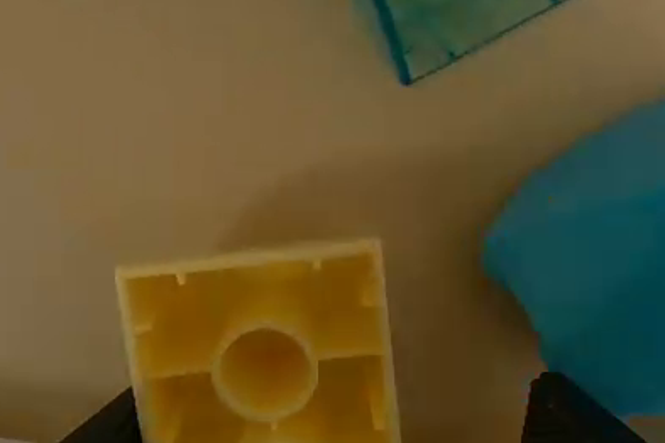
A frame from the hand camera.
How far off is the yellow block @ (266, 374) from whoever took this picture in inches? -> Along the camera's viewing axis, the yellow block @ (266, 374) is 3.2 in out.
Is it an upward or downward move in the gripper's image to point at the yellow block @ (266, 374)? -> To point right at the yellow block @ (266, 374), the image-frame shift for the gripper is up.
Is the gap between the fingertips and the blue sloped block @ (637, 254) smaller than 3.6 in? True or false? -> True
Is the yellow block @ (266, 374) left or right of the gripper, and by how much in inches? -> The left-right offset of the yellow block @ (266, 374) with respect to the end effector is 0.4 in left.
